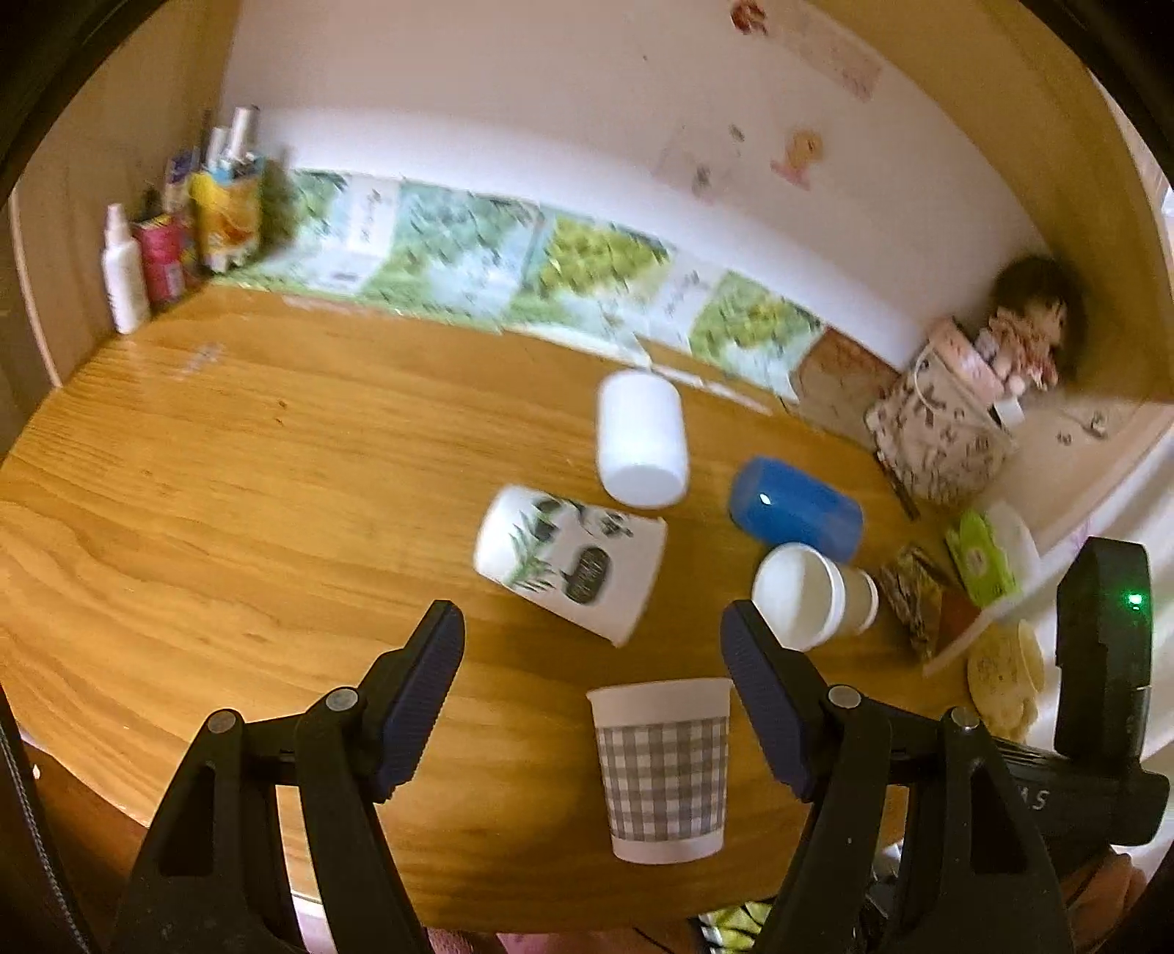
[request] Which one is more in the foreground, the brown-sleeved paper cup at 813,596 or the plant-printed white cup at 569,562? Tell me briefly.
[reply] The plant-printed white cup is closer.
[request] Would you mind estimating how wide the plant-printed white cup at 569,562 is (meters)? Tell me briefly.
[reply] roughly 0.056 m
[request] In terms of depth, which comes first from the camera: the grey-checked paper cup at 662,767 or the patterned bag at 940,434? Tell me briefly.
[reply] That would be the grey-checked paper cup.
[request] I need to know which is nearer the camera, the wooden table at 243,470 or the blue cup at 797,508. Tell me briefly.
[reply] The closer one is the wooden table.
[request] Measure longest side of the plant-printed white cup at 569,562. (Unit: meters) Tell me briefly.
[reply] 0.087 m end to end.
